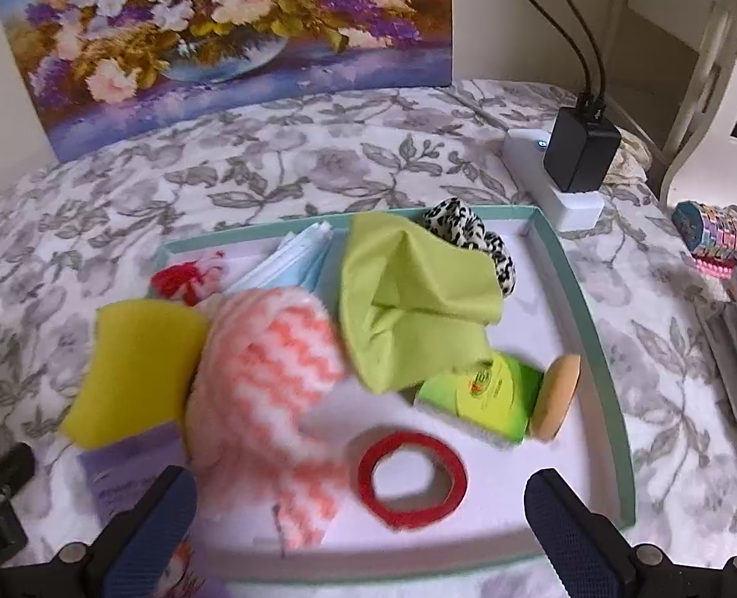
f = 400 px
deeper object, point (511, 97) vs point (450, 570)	point (511, 97)
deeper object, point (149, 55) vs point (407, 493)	point (149, 55)
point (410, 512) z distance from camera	0.179m
